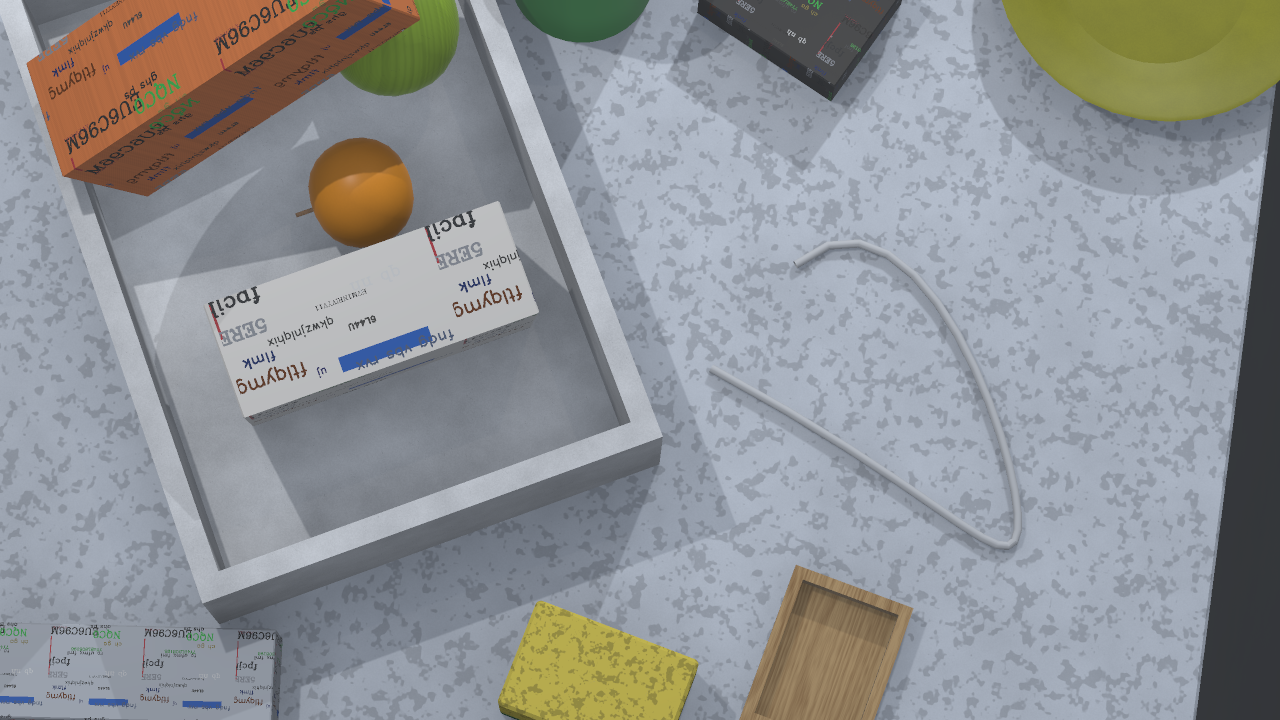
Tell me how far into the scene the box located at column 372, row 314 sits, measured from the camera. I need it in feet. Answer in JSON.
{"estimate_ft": 5.2}

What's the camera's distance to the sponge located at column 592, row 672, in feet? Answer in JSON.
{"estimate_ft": 5.2}

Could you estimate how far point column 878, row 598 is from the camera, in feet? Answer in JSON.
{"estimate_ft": 5.4}

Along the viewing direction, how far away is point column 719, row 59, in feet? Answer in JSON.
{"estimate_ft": 5.7}

